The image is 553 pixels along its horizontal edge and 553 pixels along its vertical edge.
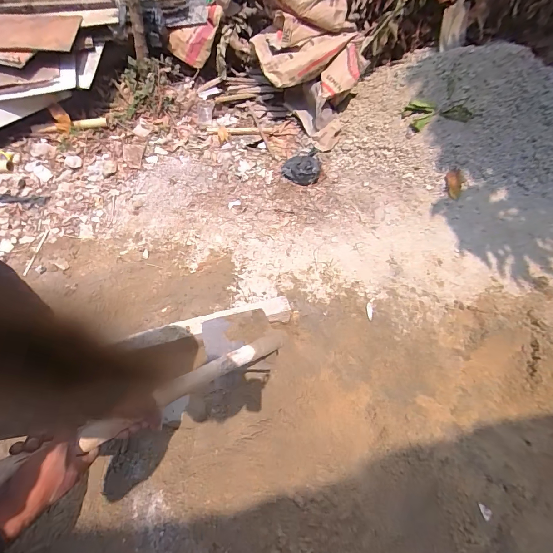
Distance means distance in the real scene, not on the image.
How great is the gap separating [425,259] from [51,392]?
5.015 ft

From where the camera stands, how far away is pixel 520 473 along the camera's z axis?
111.4cm

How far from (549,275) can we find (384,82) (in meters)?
1.40

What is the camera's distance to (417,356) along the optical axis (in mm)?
1324

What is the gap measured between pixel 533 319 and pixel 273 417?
113.9 centimetres

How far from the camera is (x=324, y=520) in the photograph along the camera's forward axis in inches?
30.75

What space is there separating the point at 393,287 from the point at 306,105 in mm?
1258

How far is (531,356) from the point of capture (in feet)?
4.25

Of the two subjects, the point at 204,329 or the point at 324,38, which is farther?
the point at 324,38

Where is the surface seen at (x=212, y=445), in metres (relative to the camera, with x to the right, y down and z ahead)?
(-0.181, 0.466, 0.898)

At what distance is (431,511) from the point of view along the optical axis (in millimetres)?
987

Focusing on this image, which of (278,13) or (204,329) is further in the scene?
(278,13)

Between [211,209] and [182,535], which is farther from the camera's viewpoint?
[211,209]

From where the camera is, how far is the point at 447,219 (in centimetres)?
179.2

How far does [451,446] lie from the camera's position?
3.719ft

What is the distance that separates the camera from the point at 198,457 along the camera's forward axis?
2.846ft

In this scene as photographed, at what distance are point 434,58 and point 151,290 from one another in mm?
2178

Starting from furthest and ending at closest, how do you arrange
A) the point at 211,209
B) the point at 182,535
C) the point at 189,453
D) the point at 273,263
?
1. the point at 211,209
2. the point at 273,263
3. the point at 189,453
4. the point at 182,535

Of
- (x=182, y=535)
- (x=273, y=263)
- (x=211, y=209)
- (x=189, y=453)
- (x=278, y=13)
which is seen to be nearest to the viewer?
(x=182, y=535)

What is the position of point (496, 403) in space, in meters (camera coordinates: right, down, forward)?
(0.758, 0.444, 1.236)

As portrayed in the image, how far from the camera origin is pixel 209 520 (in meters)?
0.74

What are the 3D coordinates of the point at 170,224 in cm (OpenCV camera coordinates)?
(-52.2, -25.2, 156.8)

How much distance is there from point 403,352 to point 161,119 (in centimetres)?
182.4
